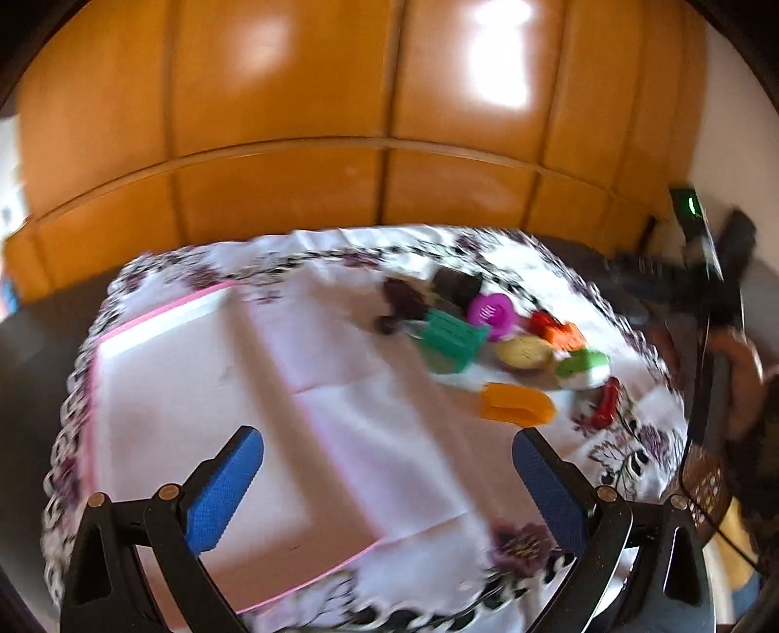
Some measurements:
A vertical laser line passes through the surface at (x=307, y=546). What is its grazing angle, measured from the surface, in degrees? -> 88
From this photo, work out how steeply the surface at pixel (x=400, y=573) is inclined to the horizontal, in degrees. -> 2
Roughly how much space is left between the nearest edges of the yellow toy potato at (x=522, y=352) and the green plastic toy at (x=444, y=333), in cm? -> 1.8
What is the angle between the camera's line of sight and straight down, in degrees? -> 52
